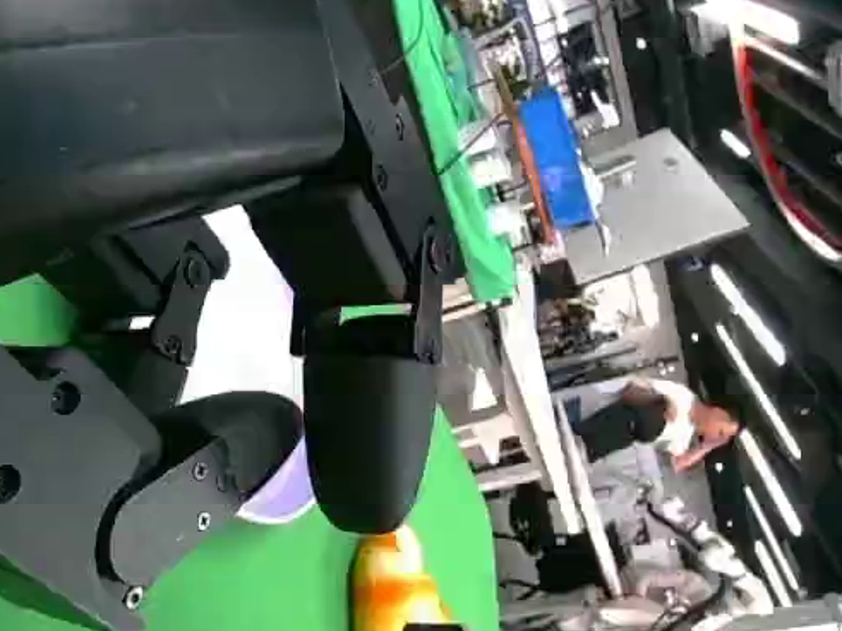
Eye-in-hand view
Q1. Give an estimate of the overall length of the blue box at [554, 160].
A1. 25.1 cm.

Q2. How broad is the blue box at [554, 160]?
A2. 7.9 cm.

